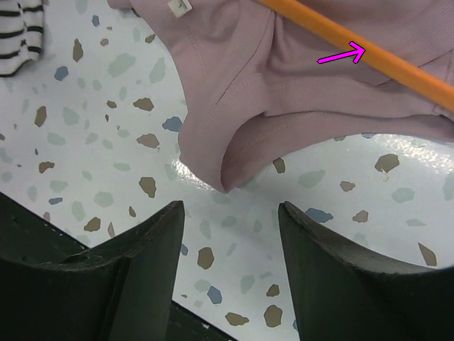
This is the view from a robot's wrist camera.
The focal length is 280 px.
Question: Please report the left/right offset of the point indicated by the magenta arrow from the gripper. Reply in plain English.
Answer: Relative to the jaws, the side-to-side position of the point indicated by the magenta arrow is 8.2 centimetres to the right.

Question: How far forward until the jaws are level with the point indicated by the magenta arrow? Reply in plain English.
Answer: The remaining forward travel before the fingers are even with the point indicated by the magenta arrow is 8.9 centimetres.

